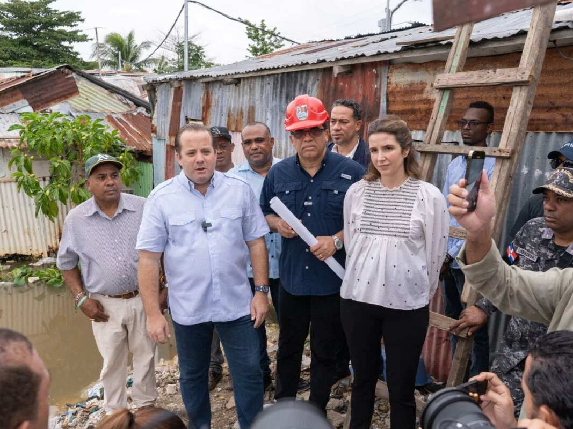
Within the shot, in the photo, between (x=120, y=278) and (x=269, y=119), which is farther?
(x=269, y=119)

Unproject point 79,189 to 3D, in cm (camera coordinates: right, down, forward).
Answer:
(-404, -49, 911)

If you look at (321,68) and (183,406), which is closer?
(183,406)

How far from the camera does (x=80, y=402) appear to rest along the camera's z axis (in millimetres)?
4786

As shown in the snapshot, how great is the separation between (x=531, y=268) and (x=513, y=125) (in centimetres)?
80

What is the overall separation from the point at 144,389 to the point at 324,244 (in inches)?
72.5

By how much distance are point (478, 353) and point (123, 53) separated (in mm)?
29862

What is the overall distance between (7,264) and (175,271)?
8836 mm

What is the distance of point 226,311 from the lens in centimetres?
282

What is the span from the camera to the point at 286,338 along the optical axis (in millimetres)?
3114

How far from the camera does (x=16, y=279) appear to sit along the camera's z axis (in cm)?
876

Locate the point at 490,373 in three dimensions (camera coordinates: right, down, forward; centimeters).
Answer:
(66, 52, 154)

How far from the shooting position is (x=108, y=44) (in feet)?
93.4

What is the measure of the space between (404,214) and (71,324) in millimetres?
6248

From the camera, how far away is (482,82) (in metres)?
2.76

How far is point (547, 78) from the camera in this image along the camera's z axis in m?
3.27

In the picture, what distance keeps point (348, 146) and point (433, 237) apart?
1.54 meters

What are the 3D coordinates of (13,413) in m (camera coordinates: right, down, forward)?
(-0.64, 0.47, 1.09)

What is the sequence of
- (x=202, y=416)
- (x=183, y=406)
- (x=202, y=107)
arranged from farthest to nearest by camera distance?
(x=202, y=107), (x=183, y=406), (x=202, y=416)

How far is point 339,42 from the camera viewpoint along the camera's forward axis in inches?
330

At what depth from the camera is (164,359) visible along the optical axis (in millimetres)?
5675

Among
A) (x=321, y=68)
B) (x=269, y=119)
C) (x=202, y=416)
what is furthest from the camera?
(x=269, y=119)

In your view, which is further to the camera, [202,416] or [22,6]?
[22,6]
